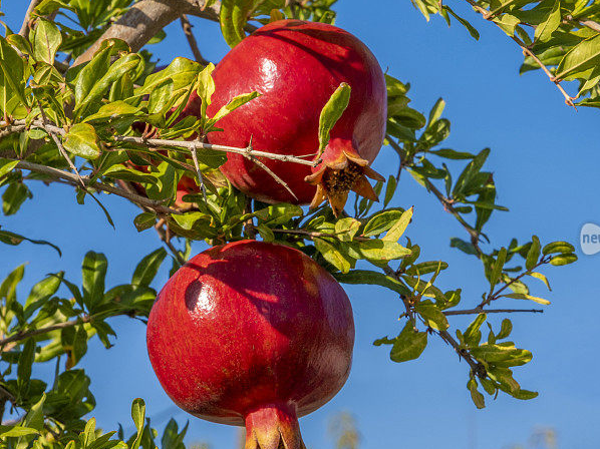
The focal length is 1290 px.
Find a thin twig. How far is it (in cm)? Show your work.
Position in the image: (212, 146)
Opposite edges: (113, 138), (312, 162)
Span in pixels = √((312 − 113)² + (162 − 138)²) = 200 px
Actual span ≈ 8.6 cm
Distance = focal length × actual span ÷ span in pixels = 1290 × 8.6 ÷ 200 = 55.5 cm
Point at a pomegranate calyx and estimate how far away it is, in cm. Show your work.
Position in the image: (342, 179)
Opposite edges: (307, 181), (375, 170)
Span in pixels = √((375 − 307)² + (181 − 170)²) = 69 px
Actual span ≈ 3.1 cm
Distance = focal length × actual span ÷ span in pixels = 1290 × 3.1 ÷ 69 = 58.0 cm
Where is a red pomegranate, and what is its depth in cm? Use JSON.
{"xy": [252, 343], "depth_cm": 58.3}
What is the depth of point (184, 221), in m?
0.621
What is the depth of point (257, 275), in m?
0.594
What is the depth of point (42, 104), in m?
0.591
